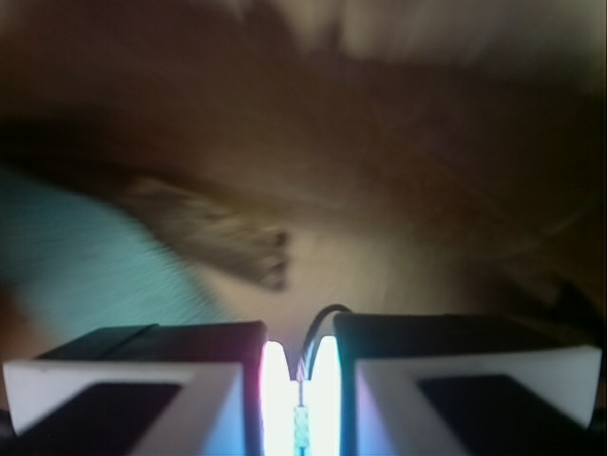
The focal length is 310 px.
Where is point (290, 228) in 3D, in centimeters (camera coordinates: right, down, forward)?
(0.0, -0.1, 11.2)

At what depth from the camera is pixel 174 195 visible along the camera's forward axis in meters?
0.107

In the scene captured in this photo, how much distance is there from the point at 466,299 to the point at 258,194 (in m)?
0.086

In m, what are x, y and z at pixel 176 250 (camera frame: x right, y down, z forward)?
(-0.039, 0.006, 0.108)

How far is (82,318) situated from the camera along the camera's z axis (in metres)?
0.104

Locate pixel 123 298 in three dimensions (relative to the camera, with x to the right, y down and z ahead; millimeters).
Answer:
(-56, 23, 105)

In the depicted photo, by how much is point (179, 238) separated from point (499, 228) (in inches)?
4.67

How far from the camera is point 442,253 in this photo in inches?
4.56

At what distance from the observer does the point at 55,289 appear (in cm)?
10.2

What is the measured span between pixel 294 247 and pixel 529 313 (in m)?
0.094

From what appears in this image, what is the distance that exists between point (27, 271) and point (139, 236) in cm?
4.0

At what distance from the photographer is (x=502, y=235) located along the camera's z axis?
4.57 inches

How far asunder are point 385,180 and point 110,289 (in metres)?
0.103

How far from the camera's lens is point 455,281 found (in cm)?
11.5

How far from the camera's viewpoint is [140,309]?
0.344ft

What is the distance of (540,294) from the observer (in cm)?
11.5

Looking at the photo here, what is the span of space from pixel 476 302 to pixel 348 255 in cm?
5.2

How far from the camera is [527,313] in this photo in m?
0.114
